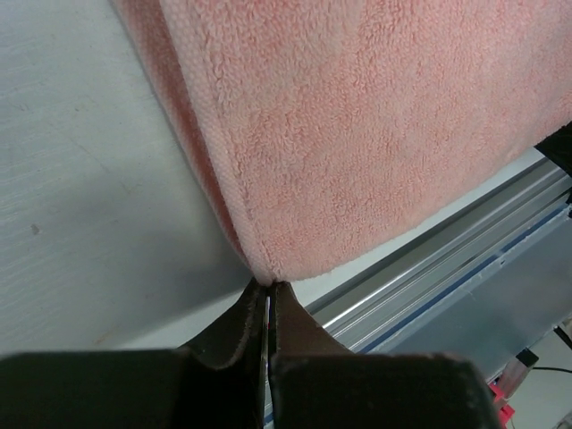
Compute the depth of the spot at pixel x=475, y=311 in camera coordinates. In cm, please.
I'd say 33.4 cm.

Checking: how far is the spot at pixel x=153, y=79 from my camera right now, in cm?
It's 8.3 cm away.

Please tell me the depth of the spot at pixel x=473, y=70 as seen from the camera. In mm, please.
About 123 mm.

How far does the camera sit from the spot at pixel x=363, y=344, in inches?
It's 9.6 in away.

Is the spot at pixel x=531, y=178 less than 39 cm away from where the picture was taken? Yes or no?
yes

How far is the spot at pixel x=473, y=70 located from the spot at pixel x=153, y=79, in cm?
10.8 cm

